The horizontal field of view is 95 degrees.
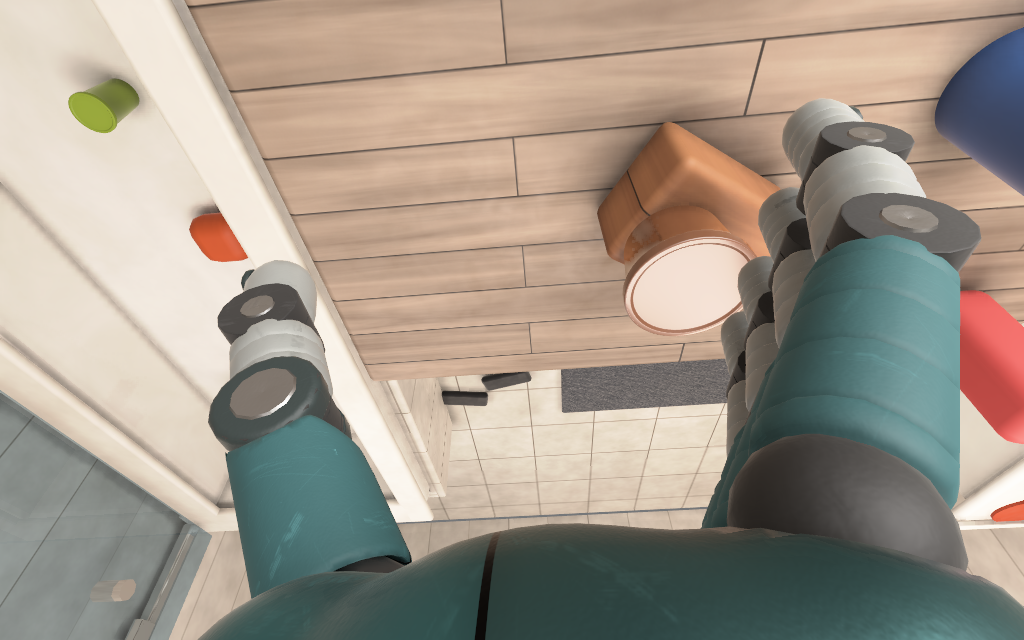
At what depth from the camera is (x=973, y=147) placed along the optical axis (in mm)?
378

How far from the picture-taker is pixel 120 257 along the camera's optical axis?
5.149ft

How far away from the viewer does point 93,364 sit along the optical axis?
1615 millimetres

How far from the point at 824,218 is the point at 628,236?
32.9cm

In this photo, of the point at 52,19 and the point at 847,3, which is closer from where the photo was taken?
the point at 847,3

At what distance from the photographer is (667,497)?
334.6cm

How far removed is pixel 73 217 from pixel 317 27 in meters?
1.646

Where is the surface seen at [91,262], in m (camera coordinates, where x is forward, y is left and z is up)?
(1.582, 1.425, 0.195)

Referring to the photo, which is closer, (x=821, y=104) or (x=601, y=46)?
(x=821, y=104)

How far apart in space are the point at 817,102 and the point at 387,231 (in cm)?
43.2

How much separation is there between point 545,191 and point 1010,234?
1.668ft

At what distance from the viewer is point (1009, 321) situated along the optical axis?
50.8cm

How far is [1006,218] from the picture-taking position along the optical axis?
0.489m

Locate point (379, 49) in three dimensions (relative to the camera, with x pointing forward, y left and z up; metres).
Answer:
(0.368, 0.105, 0.213)

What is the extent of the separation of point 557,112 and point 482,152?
0.076 meters

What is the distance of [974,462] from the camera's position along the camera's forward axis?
4.752 ft

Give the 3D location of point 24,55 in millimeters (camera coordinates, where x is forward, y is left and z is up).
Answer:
(1135, 1185, 643)

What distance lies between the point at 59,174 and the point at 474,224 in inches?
62.06

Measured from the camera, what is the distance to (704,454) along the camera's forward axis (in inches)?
114.52

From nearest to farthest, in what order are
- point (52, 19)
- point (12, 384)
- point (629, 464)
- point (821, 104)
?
point (821, 104) < point (52, 19) < point (12, 384) < point (629, 464)

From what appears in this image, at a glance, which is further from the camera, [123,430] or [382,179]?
[123,430]

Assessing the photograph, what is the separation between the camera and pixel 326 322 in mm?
1246

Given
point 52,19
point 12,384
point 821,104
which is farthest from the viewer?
point 12,384
